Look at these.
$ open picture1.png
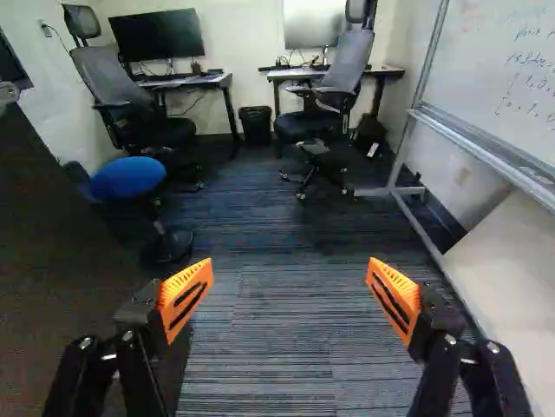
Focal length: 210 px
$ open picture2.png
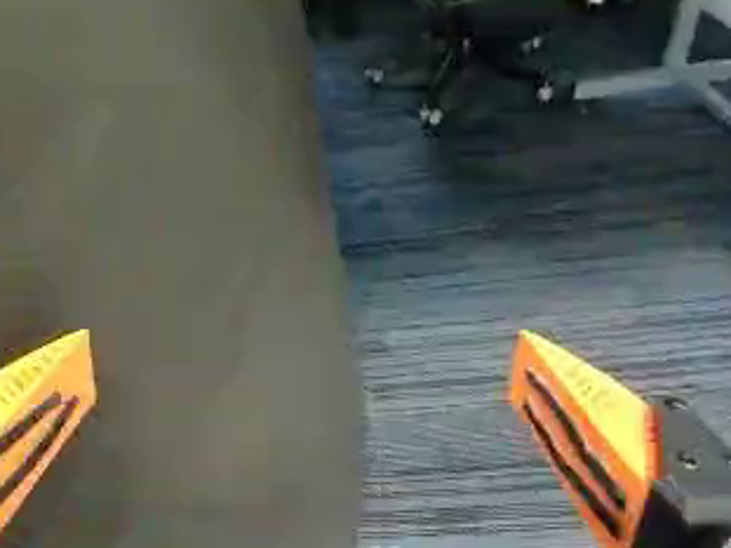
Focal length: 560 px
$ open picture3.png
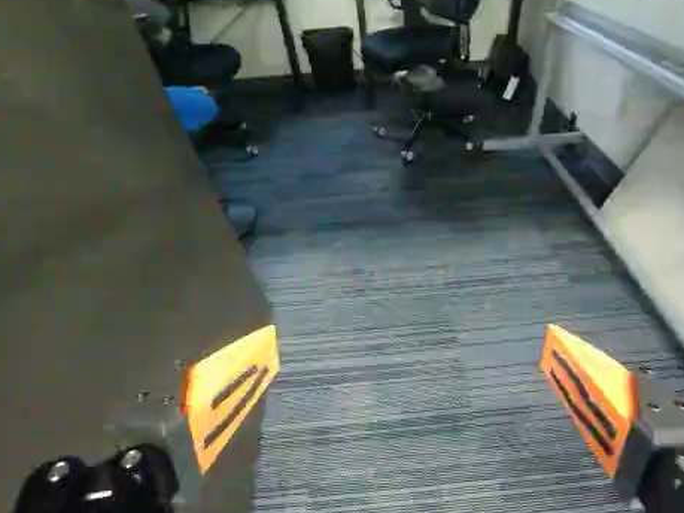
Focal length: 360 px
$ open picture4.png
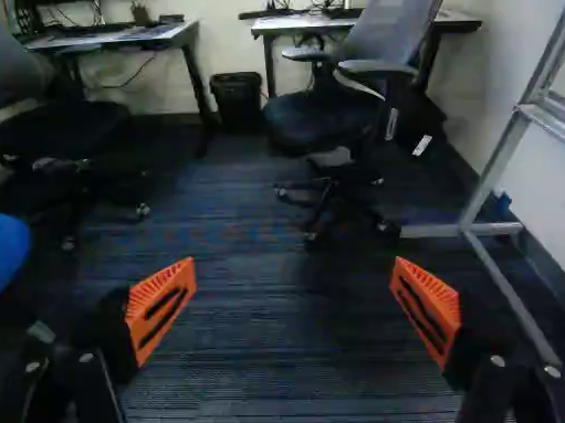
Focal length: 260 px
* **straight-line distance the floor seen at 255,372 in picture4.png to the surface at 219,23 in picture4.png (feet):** 6.9
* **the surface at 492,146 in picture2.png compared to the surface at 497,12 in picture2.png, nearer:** surface at 492,146 in picture2.png
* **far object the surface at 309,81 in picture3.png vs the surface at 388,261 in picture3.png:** surface at 309,81 in picture3.png
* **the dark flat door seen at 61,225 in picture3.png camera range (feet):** 1.7
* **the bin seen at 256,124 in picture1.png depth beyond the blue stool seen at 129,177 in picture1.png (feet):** 4.8
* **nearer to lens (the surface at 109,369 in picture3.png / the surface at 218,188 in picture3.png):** surface at 109,369 in picture3.png
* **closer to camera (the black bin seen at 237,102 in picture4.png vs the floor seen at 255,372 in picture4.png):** floor
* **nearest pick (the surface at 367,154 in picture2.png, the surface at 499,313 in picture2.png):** surface at 499,313 in picture2.png
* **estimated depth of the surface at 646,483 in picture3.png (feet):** 0.3
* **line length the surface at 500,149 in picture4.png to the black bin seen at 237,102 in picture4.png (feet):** 5.4
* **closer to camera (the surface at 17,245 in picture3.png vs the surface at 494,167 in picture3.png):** surface at 17,245 in picture3.png
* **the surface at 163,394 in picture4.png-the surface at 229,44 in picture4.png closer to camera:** surface at 163,394 in picture4.png
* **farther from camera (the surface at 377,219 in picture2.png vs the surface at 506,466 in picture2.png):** surface at 377,219 in picture2.png
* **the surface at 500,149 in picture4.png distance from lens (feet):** 2.9
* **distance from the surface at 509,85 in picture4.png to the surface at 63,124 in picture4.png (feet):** 6.8
